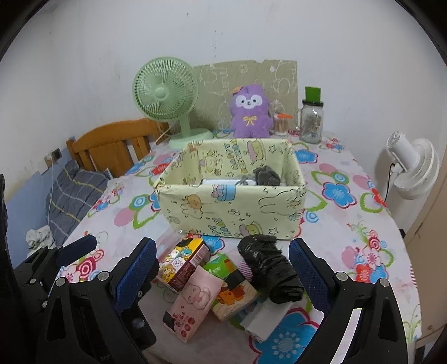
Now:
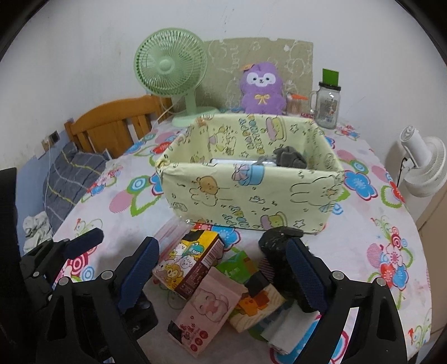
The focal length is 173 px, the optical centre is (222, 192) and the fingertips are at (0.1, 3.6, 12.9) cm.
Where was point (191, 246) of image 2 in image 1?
[182, 250]
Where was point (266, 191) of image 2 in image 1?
[240, 204]
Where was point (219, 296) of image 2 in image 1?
[203, 288]
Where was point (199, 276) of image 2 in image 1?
[188, 273]
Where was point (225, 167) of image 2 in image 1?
[206, 187]
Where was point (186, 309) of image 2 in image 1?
[178, 300]
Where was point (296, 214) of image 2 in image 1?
[268, 223]
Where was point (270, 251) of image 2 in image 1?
[246, 253]
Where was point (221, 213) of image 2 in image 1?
[207, 224]
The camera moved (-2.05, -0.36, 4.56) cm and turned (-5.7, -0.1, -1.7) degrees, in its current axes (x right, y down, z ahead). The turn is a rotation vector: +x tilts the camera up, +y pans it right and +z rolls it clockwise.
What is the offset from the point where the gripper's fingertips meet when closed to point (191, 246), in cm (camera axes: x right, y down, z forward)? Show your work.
Same point in image 1: (182, 250)
Lens distortion: too large to triangulate
Estimated depth ≈ 16.9 cm
Right of the camera ≈ -3.1 cm
Down from the camera ≈ 5.6 cm
From the fingertips = (right, down, depth) - fingertips = (-3.1, 5.6, 16.9) - (0.1, 3.6, 12.9) = (-3.2, 2.0, 4.0) cm
Between the fingers? no
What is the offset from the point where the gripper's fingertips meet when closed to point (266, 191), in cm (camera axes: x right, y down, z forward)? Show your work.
Same point in image 1: (240, 204)
Lens distortion: small
Corrected for the turn = (240, 204) rotated by (5.7, 0.1, 1.7) degrees = (240, 187)
Shift in x = 240 - 266 = -26 px
Pixels from centre = 240 - 222 = 18 px
Depth = (focal length * move right - pixels from centre * move ahead) / shift = (173 * (-2.05) - 18 * 4.56) / (-26) = (-354.65 - 82.08) / (-26) = -436.73 / (-26) = 16.8 cm
Right of the camera = (x - centre x) * depth / focal length = (266 - 222) * 16.8 / 173 = 4.3 cm
Down from the camera = (y - centre y) * depth / focal length = (191 - 192) * 16.8 / 173 = -0.1 cm
From the fingertips = (right, down, depth) - fingertips = (4.3, -0.1, 16.8) - (0.1, 3.6, 12.9) = (4.2, -3.7, 3.9) cm
Between the fingers? no
